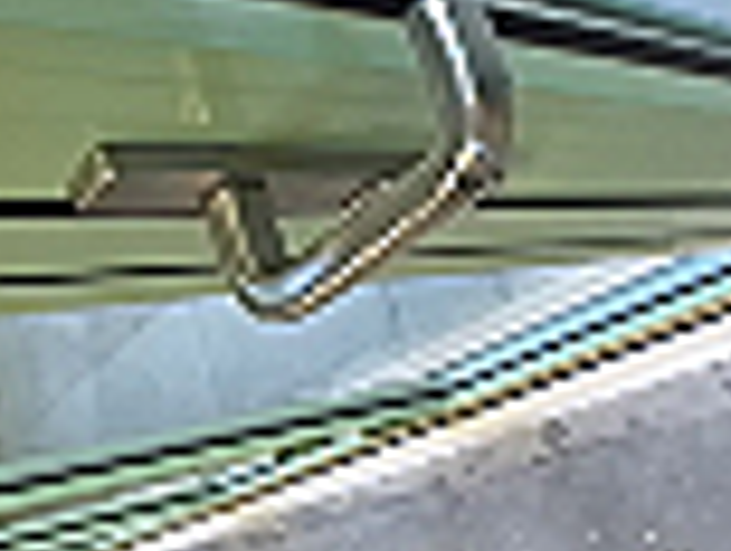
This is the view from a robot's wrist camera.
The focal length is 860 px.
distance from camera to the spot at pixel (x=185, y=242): 373 mm
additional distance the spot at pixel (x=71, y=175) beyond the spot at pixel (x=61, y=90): 43 mm
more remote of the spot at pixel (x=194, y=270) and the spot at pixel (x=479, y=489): the spot at pixel (x=479, y=489)
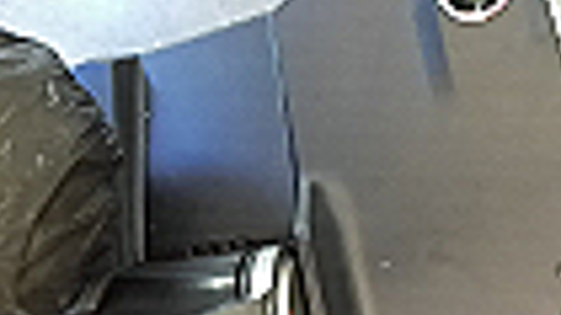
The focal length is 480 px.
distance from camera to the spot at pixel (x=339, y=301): 392 mm
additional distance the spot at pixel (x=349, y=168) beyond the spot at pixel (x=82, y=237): 65 mm
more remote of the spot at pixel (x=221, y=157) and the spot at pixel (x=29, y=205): the spot at pixel (x=221, y=157)
